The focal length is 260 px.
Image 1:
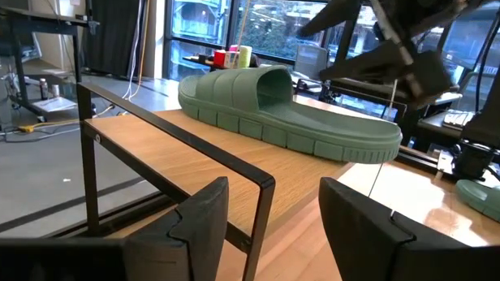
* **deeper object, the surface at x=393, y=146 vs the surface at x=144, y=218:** the surface at x=144, y=218
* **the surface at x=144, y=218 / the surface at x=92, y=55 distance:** 5161 mm
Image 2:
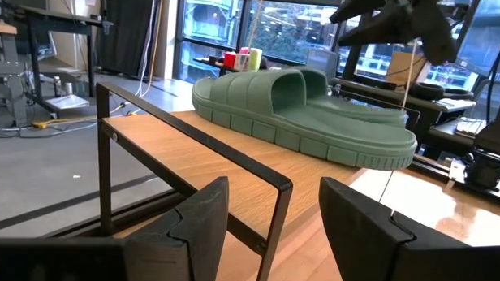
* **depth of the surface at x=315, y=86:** 358 mm
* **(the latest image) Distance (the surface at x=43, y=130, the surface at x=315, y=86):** 2776 mm
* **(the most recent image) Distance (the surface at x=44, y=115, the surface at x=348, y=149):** 3179 mm
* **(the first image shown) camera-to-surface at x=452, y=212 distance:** 473 mm
